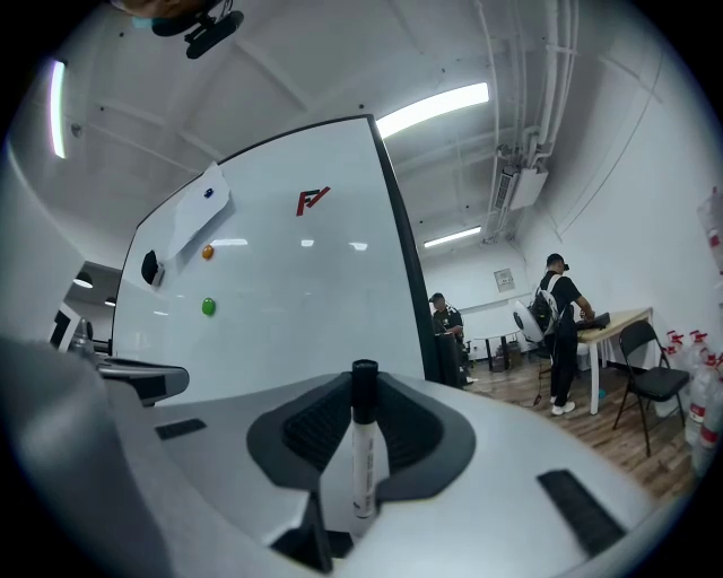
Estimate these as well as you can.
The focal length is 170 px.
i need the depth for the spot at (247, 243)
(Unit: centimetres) about 26.8 centimetres
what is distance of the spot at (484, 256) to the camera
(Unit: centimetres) about 426.3 centimetres
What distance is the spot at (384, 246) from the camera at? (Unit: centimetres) about 23.7 centimetres
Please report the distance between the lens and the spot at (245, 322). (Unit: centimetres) about 22.6 centimetres
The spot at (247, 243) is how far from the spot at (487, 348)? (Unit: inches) about 188.9 inches
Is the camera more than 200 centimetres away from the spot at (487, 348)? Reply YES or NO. YES
